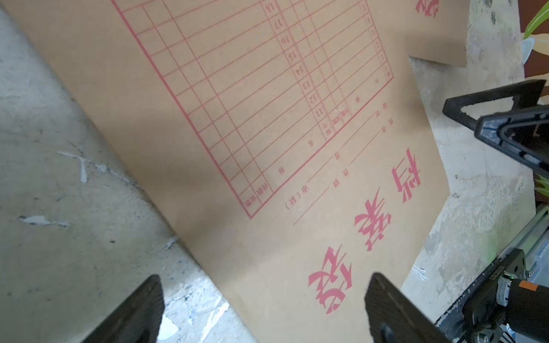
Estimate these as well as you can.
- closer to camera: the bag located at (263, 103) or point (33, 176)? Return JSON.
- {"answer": "point (33, 176)"}
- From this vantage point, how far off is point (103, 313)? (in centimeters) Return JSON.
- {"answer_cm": 11.6}
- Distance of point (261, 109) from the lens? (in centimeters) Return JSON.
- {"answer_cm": 14.9}
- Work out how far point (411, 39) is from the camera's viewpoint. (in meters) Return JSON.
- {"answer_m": 0.240}
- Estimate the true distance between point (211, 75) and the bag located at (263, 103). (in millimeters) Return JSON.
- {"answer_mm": 34}
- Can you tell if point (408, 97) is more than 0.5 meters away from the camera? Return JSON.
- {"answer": false}
